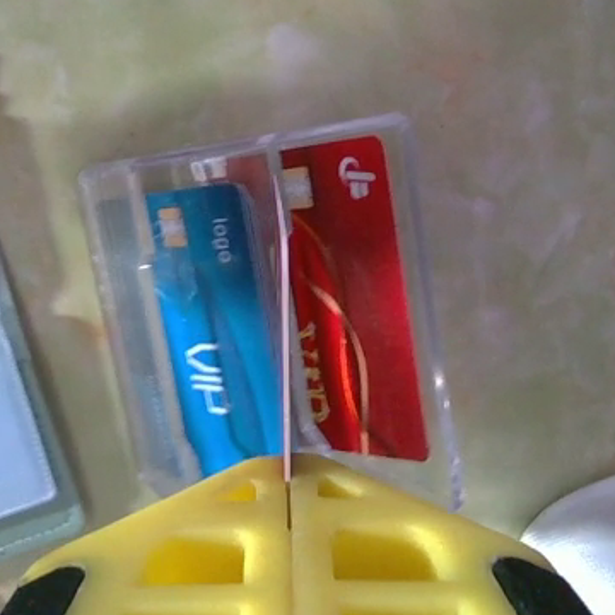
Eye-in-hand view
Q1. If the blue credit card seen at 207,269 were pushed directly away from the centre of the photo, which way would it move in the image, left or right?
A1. left

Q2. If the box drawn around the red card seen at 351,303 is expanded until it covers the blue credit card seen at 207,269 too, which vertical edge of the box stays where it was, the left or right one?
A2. right

